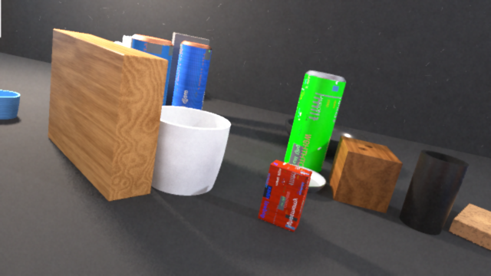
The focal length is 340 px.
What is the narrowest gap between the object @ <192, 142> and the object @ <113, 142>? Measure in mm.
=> around 4 millimeters
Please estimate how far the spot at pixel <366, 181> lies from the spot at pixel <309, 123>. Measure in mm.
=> around 104 millimeters
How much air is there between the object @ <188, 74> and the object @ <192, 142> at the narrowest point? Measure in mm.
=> around 177 millimeters
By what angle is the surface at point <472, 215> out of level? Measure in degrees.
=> around 0°
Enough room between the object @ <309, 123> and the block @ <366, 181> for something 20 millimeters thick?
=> no
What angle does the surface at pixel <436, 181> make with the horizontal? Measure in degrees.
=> around 90°
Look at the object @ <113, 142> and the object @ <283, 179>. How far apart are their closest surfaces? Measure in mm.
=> around 103 millimeters
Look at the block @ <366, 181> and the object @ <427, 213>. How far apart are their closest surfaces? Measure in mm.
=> around 13 millimeters
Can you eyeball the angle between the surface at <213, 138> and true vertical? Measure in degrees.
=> around 1°
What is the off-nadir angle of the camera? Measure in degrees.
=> around 75°
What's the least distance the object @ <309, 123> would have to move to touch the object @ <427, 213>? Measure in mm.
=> around 114 millimeters
